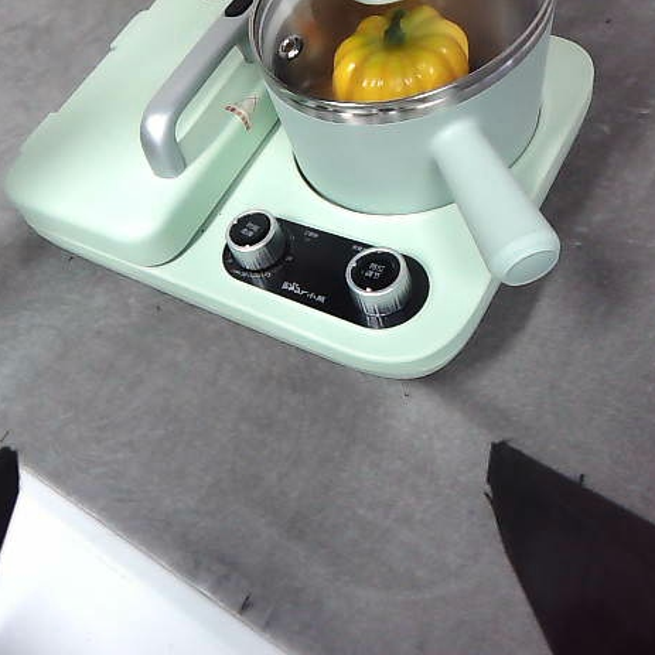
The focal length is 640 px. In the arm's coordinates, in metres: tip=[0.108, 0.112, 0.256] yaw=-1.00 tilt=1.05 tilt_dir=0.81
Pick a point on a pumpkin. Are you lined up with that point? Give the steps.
Pumpkin: pixel (401, 54)
Going straight down, the gripper lands: below the picture
Error right in the picture ≈ 0.044 m
Error up in the picture ≈ 0.294 m
Picture right, in the arm's axes = (cos(yaw), sin(yaw)) = (cos(-1.00), sin(-1.00)) = (0.540, -0.841)
Picture up, in the arm's axes = (-sin(yaw), cos(yaw)) = (0.841, 0.540)
Move = error right × picture right + error up × picture up = 0.044 × (0.540, -0.841) + 0.294 × (0.841, 0.540) = (0.271, 0.122) m
Target = tip + move = (0.108, 0.112) + (0.271, 0.122) = (0.379, 0.234) m
Distance to move = √(0.271² + 0.122²) = 0.297 m
Lined up (within 0.02 m)? 0.297 ≥ 0.02, so no
